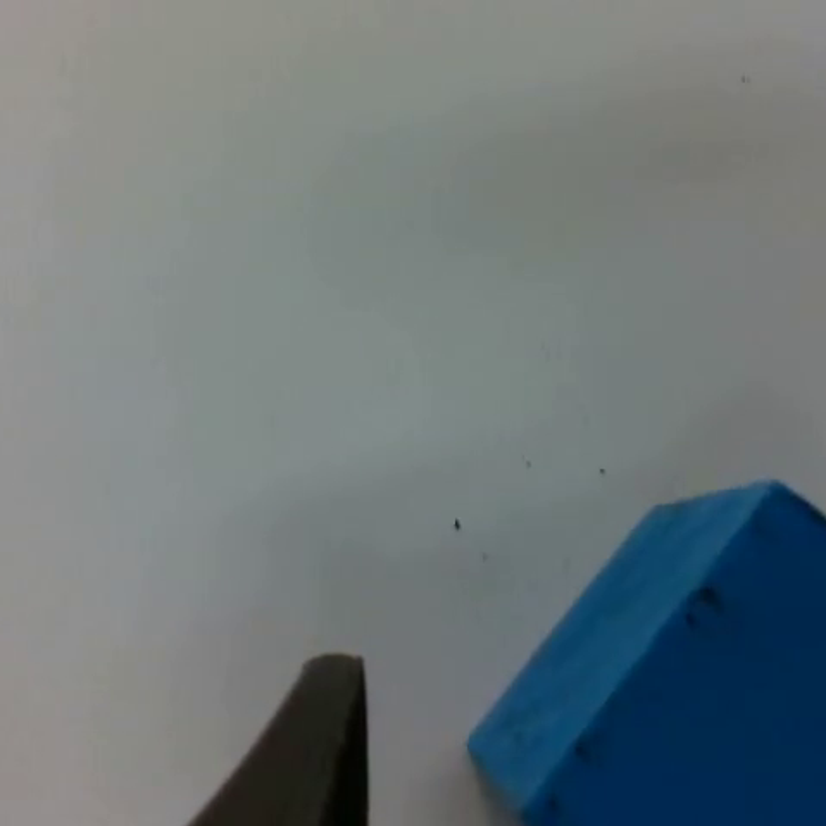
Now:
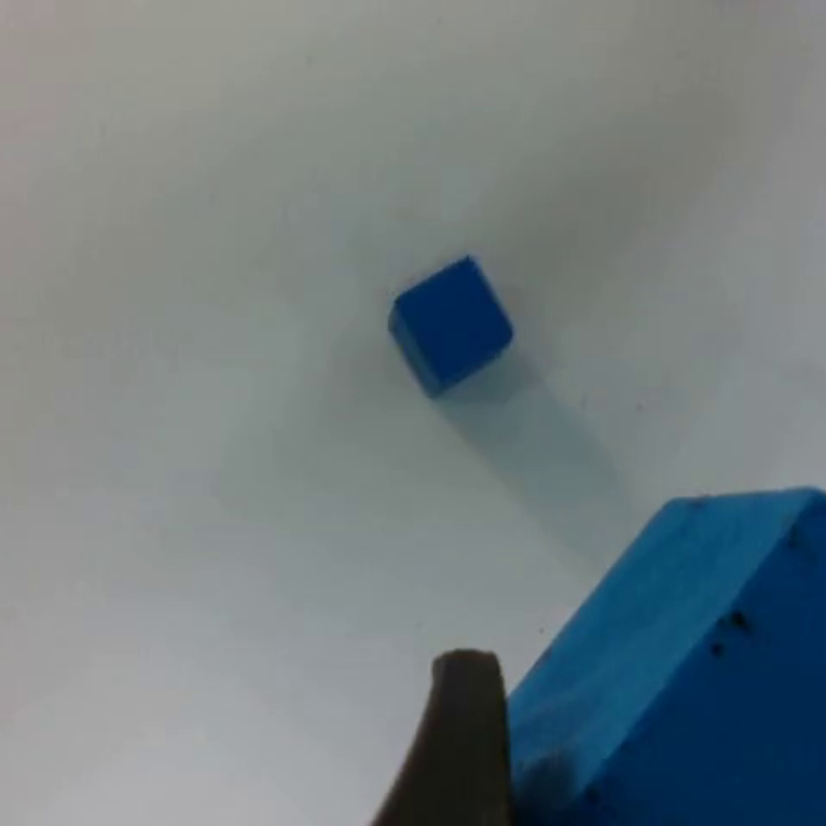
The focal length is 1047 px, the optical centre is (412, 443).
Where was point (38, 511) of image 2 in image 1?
out of view
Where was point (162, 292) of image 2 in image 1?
out of view
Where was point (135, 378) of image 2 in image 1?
out of view
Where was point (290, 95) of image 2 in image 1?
out of view
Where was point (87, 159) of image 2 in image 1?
out of view
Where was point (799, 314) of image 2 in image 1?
out of view
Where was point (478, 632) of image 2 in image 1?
out of view
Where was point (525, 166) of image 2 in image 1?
out of view
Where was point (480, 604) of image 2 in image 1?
out of view
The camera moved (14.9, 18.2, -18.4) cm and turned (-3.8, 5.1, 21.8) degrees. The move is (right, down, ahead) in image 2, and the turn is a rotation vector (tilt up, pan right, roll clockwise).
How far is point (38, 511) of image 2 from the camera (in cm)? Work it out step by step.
Match in image 1: out of view, so can't triangulate
Estimated depth ≈ 33.5 cm
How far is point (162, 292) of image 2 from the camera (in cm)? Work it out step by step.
Match in image 1: out of view, so can't triangulate
Estimated depth ≈ 34.7 cm
